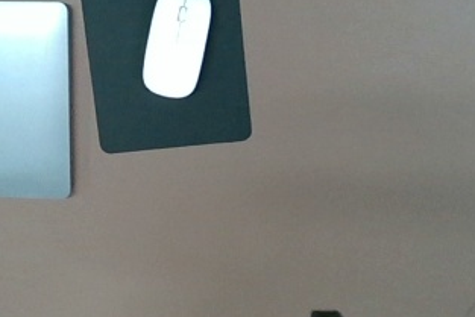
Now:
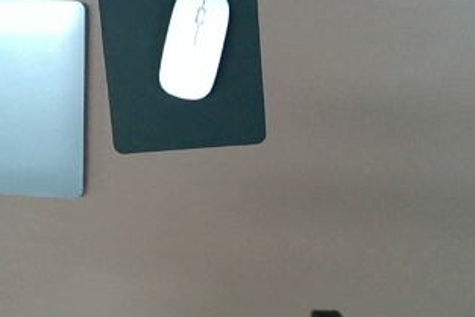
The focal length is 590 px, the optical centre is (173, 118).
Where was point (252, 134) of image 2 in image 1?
[238, 131]
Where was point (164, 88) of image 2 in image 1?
[148, 87]
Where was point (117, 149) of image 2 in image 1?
[104, 149]
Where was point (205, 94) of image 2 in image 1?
[189, 92]
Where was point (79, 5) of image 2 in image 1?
[62, 6]
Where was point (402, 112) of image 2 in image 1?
[388, 106]
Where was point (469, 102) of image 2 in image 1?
[455, 94]
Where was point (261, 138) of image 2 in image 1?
[247, 135]
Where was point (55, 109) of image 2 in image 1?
[40, 111]
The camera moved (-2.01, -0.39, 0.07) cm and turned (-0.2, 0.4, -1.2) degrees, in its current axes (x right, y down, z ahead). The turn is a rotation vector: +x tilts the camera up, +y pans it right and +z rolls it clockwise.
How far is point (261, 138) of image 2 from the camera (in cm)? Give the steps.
Same point in image 1: (247, 135)
Lens distortion: small
Corrected for the turn = (247, 135) rotated by (0.2, -0.4, 1.2) degrees = (242, 134)
Parallax in x = 242 - 261 = -19 px
Pixels from centre = 242 - 173 = 69 px
Depth = (focal length * move right - pixels from centre * move ahead) / parallax = (590 * (-2.01) - 69 * 0.07) / (-19) = (-1185.9 - 4.83) / (-19) = -1190.73 / (-19) = 62.7 cm
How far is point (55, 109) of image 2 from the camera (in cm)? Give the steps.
Same point in image 1: (40, 111)
Lens distortion: small
Corrected for the turn = (40, 111) rotated by (0.2, -0.4, 1.2) degrees = (36, 106)
Parallax in x = 36 - 55 = -19 px
Pixels from centre = 36 - 173 = -137 px
Depth = (focal length * move right - pixels from centre * move ahead) / parallax = (590 * (-2.01) - (-137) * 0.07) / (-19) = (-1185.9 - (-9.59)) / (-19) = -1176.31 / (-19) = 61.9 cm
